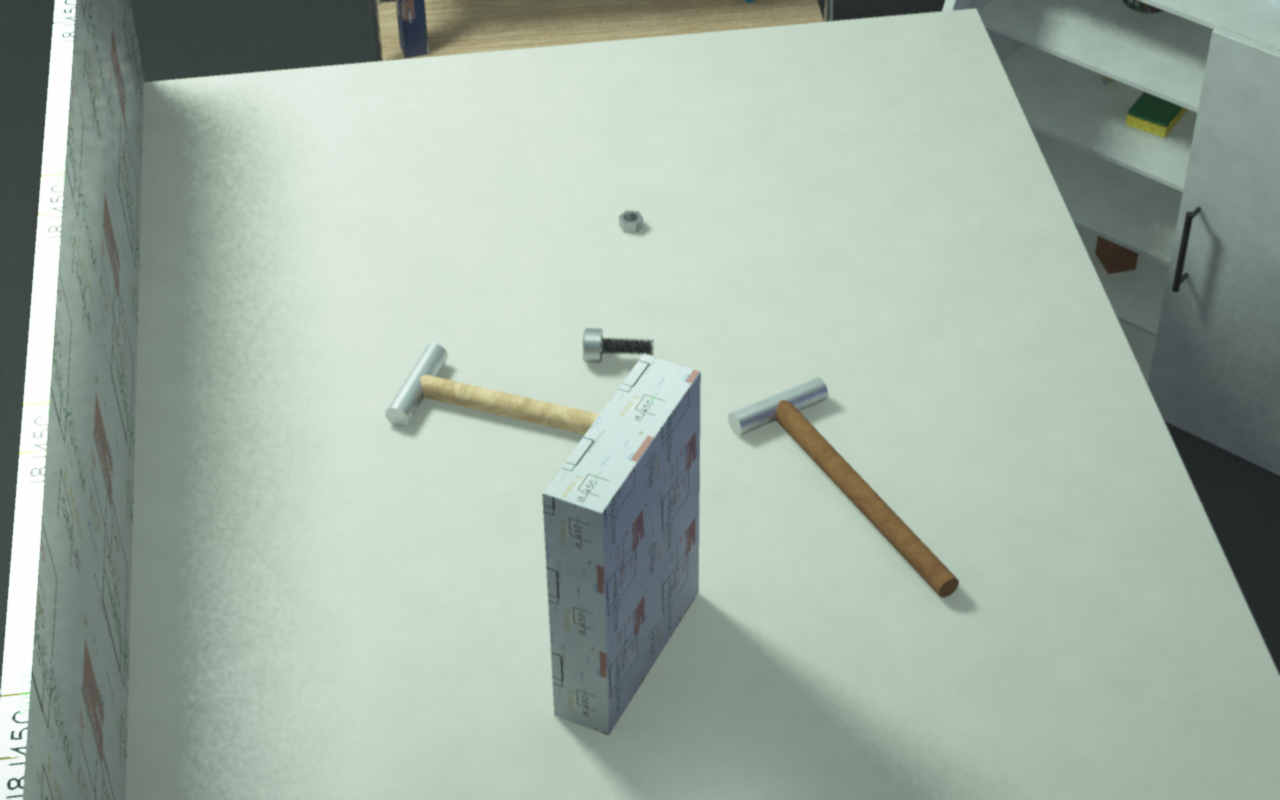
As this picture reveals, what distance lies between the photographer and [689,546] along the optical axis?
7.314ft

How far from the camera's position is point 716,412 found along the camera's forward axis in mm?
2497

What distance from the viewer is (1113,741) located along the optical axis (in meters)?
2.160

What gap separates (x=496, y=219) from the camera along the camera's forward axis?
9.019 ft

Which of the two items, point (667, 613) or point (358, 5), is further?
point (358, 5)

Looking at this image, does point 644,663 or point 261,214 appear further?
point 261,214

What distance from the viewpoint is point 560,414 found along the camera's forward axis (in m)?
2.463

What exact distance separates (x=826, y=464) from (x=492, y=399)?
363 mm

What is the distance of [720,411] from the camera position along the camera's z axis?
2.498m

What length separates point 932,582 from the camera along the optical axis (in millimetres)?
2287

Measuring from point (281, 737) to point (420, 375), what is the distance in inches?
19.17

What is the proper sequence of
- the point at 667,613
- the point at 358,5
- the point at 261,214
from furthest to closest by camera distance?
the point at 358,5 → the point at 261,214 → the point at 667,613

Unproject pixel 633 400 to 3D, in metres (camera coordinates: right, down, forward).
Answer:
(-0.006, 0.000, 2.077)

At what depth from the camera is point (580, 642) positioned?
2100 mm

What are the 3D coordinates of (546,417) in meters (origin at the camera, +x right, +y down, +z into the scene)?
(-0.099, 0.019, 2.466)

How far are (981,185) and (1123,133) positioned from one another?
2.525 ft

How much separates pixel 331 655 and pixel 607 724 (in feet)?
0.940
